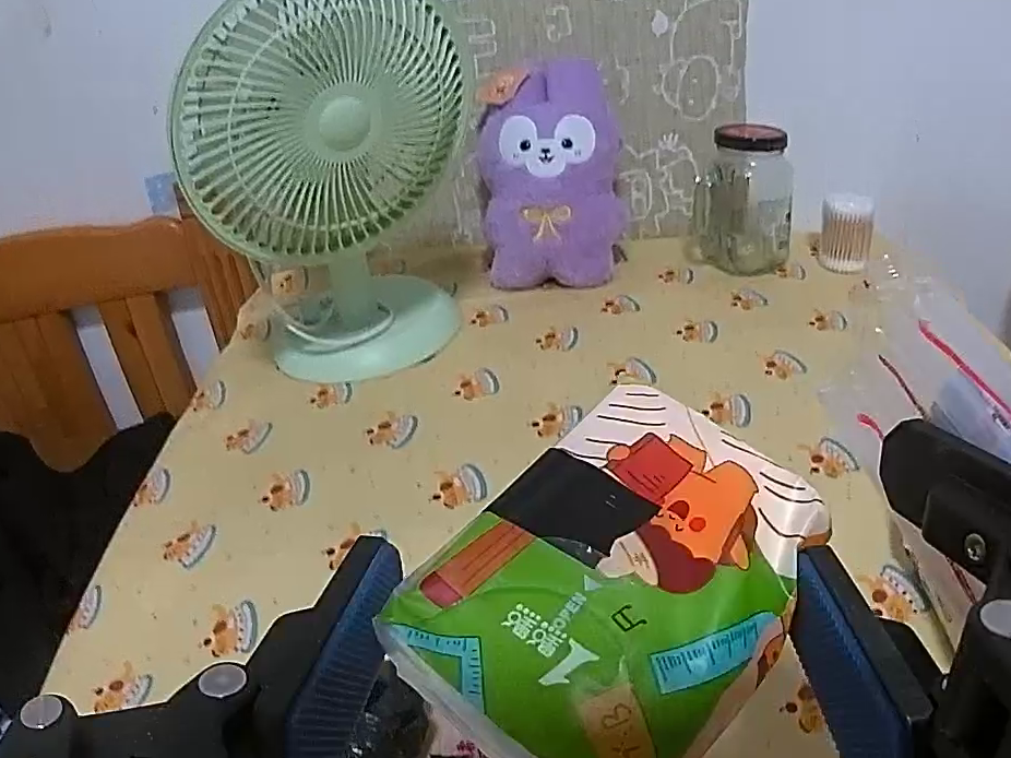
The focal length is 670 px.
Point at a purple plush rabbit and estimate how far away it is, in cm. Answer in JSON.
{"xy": [548, 149], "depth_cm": 60.4}
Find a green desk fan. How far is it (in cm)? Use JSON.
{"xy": [318, 104], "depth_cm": 37.1}
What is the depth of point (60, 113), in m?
0.562
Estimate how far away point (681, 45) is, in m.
0.643
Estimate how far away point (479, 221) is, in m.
0.719
